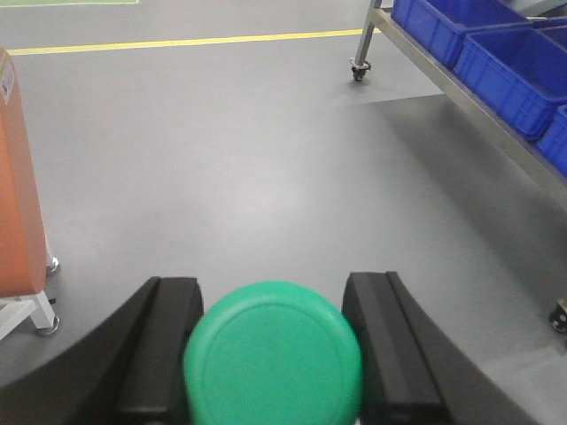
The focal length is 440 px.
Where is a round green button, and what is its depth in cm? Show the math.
Position in the image: (272, 359)
Edge pixels: (185, 353), (359, 353)
Apparent size = 359 − 185 = 174 px
Actual size ≈ 3.7 cm
Depth = focal length × actual size ÷ apparent size = 440 × 3.7 ÷ 174 = 9.4 cm
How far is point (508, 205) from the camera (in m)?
1.740
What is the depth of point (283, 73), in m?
2.229
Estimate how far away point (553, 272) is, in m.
1.531
